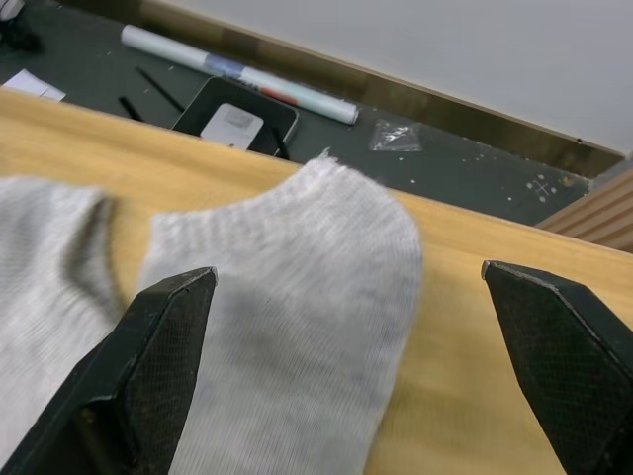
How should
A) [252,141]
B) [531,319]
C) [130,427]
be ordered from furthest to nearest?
[252,141] > [531,319] > [130,427]

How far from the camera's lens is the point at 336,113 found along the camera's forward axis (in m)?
0.90

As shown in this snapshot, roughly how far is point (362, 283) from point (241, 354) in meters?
0.04

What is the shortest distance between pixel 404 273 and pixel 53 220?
125 millimetres

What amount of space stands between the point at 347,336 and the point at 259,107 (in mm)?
852

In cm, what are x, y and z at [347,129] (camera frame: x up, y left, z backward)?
(24.3, -7.4, -91.2)

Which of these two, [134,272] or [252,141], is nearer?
[134,272]

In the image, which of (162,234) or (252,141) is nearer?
(162,234)

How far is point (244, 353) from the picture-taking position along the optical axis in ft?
0.37

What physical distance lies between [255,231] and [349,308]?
42mm

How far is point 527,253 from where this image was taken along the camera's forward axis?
140 millimetres

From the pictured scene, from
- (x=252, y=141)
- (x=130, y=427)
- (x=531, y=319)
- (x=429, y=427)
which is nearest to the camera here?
(x=130, y=427)

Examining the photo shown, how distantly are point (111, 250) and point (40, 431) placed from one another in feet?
0.31

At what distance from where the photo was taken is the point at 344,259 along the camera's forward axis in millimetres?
127

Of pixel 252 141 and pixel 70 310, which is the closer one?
pixel 70 310

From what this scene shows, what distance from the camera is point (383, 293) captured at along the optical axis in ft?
0.40

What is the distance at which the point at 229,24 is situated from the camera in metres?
0.88

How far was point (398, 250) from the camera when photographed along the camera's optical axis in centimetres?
12.5

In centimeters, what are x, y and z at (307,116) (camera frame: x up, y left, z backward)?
(27.4, 2.2, -91.4)

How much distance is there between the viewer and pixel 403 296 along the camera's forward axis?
0.12m

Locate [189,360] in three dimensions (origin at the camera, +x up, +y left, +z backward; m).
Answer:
(-0.028, 0.028, -0.085)

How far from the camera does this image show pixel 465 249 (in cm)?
13.4

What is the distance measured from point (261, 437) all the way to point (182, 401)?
3.5cm
